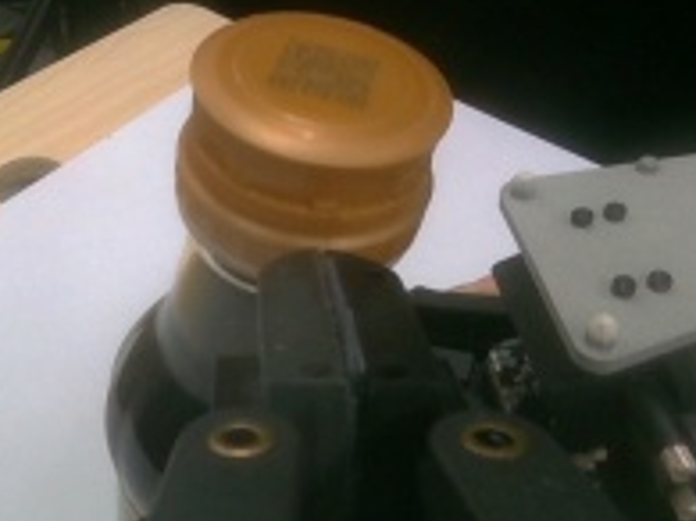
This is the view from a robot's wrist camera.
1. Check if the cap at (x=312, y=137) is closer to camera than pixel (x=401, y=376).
Nope.
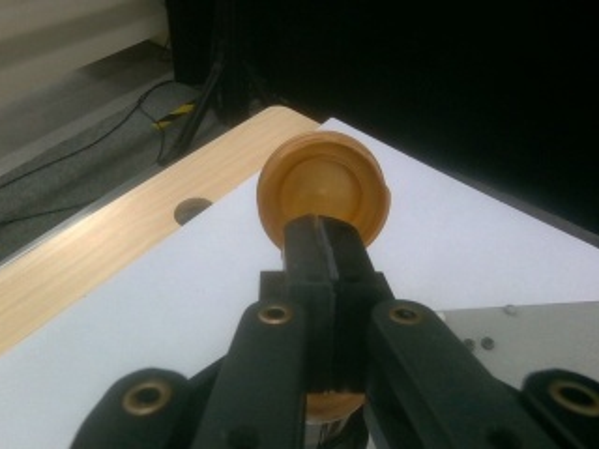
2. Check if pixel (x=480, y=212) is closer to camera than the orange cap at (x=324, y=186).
Nope.
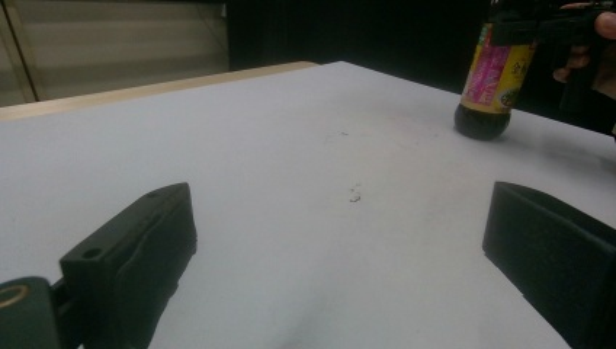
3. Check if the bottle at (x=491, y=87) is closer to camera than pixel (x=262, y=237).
Nope.
